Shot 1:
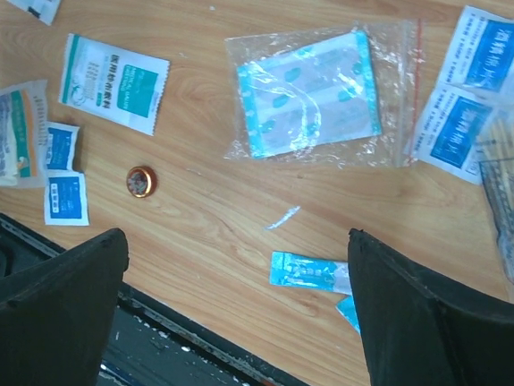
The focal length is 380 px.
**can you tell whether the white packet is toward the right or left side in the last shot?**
left

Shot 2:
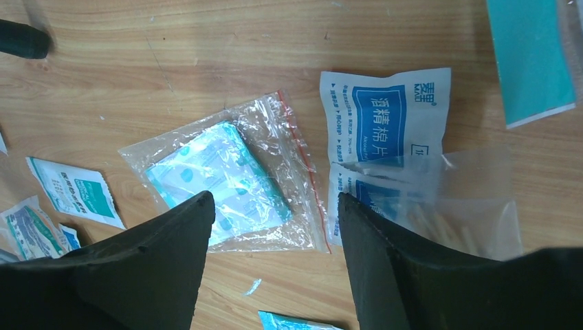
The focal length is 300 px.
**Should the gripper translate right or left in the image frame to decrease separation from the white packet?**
right

